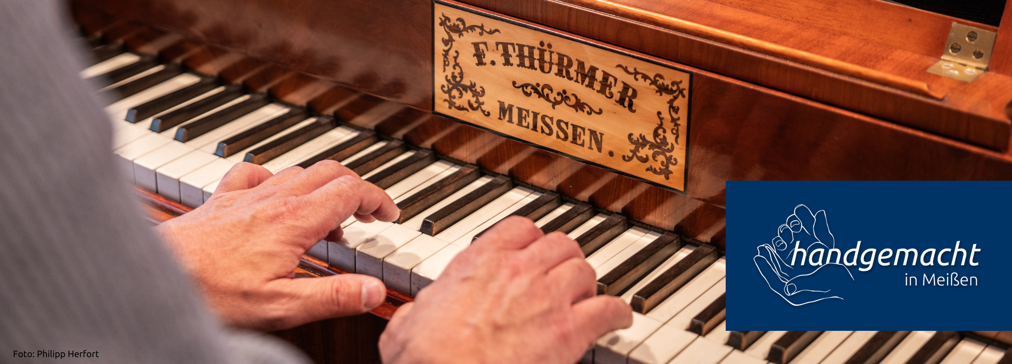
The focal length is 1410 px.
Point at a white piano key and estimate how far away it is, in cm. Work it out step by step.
Location: (196, 144)
Opposite edges: (134, 175), (283, 106)
Size in pixels = sqrt((283 - 134)^2 + (175 - 106)^2) = 164 px
Real size: about 12.4 cm
Depth = focal length * real size / size in pixels = 1410 * 12.4 / 164 = 106.6 cm
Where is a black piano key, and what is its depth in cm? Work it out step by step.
Location: (221, 117)
Opposite edges: (176, 138), (266, 97)
Size in pixels = sqrt((266 - 176)^2 + (138 - 97)^2) = 99 px
Real size: about 7.7 cm
Depth = focal length * real size / size in pixels = 1410 * 7.7 / 99 = 109.7 cm
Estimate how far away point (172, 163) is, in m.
1.035
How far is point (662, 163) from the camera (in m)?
0.922
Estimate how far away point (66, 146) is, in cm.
48.9
